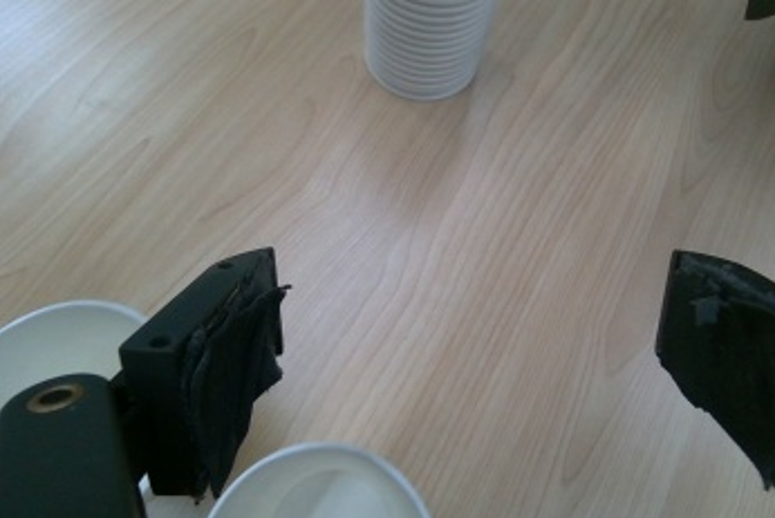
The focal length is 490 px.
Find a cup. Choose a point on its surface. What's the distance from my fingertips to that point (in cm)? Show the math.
Where the fingertips would meet: pixel (464, 277), depth ≈ 11.2 cm
Cup: pixel (426, 34), depth ≈ 25.5 cm
Ahead = object depth - fingertip depth = 25.5 - 11.2 = 14.3 cm
Right of the fingertips ≈ -0.7 cm
Down from the fingertips ≈ -12.5 cm
Total distance = √(ahead² + right² + down²) = √(14.3² + (-0.7)² + (-12.5)²) = 19.0 cm
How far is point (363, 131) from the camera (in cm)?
28.9
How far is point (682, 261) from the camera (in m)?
0.09
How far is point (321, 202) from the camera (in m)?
0.27
